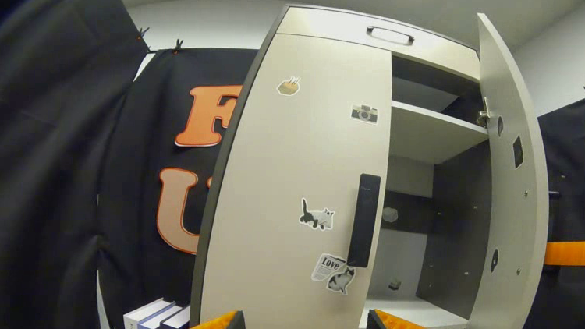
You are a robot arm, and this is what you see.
i need the depth for the black vertical handle at [364, 220]
(A) 27.0 inches (B) 2.7 inches (C) 5.8 inches (D) 12.5 inches
Answer: D
Nearer to camera: the pale shoe cabinet at [349, 25], or the surface at [120, 124]?
(A) the surface at [120, 124] (B) the pale shoe cabinet at [349, 25]
Answer: B
Can you tell if the surface at [174, 111] is more than 20 inches away from the camera?
(A) No (B) Yes
Answer: B
Next, the distance between the pale shoe cabinet at [349, 25] and the black vertical handle at [364, 220].
(A) 19.6 inches (B) 40.0 inches (C) 9.6 inches
Answer: A
Depth reading at the surface at [309, 126]?
(A) 28.3 inches (B) 15.6 inches
Answer: B
Distance of the surface at [148, 234] from the lens?
(A) 30.5 inches (B) 58.7 inches (C) 113.3 inches (D) 15.8 inches
Answer: A
distance camera the surface at [171, 210]
(A) 20.4 inches (B) 31.0 inches
Answer: B
